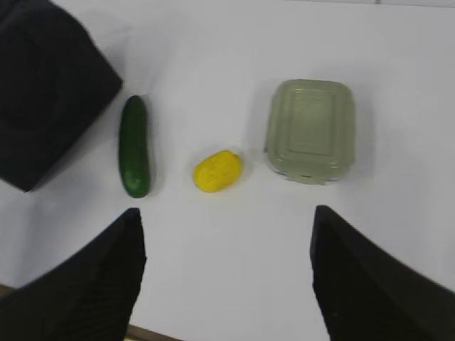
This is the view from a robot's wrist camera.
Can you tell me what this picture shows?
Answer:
A pale tabletop seen from above holds a long dark green item that looks like a cucumber, a small yellow item and a pale green object with rounded corners, with dark gripper fingers at the bottom and a large black object at the upper left.
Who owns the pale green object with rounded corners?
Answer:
I can't tell from the photo who owns it.
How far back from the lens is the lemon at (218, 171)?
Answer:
44.3 centimetres
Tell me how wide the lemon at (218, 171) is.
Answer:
4.7 centimetres
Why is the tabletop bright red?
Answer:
The tabletop isn't red; it looks white or pale grey.
